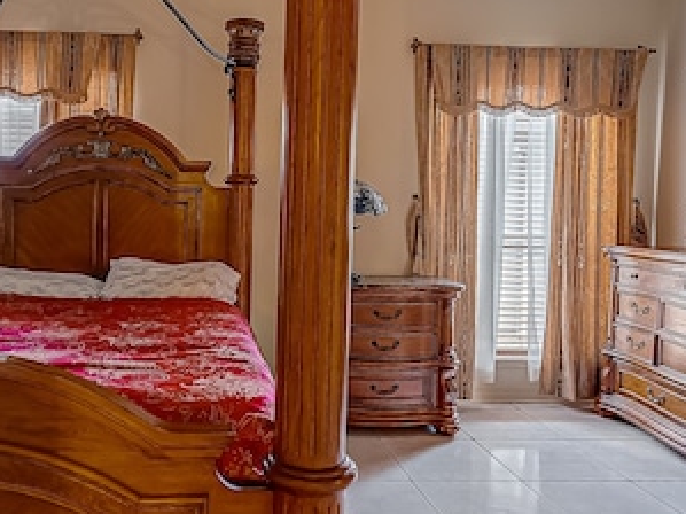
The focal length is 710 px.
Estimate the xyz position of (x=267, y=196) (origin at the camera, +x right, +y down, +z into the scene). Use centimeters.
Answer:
(-48, -37, 431)

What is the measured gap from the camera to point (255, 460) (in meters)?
1.53

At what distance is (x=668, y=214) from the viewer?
4925 mm

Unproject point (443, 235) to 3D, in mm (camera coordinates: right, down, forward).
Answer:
(593, -142, 4608)

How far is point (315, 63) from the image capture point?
1239 millimetres

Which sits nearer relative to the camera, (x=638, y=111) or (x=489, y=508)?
(x=489, y=508)

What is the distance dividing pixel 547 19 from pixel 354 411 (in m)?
2.75

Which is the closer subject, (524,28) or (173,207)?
(173,207)

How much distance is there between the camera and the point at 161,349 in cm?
221

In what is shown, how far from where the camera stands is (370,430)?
4178mm

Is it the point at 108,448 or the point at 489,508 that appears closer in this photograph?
the point at 108,448

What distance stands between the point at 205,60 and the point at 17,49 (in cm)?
112

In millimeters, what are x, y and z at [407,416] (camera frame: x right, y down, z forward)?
(329, 890, 4170)

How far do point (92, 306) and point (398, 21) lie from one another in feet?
8.90

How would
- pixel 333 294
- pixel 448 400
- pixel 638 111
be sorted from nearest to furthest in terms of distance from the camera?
pixel 333 294 < pixel 448 400 < pixel 638 111

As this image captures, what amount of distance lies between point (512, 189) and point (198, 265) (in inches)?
87.8

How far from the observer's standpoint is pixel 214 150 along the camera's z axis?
4.27 m

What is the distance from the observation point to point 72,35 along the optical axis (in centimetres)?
391

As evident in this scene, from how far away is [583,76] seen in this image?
4.71 metres

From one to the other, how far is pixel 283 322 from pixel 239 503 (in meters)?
0.37

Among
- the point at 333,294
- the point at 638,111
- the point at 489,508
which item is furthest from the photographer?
the point at 638,111

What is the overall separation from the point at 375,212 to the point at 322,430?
9.19 feet

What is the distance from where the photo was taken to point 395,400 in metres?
4.16
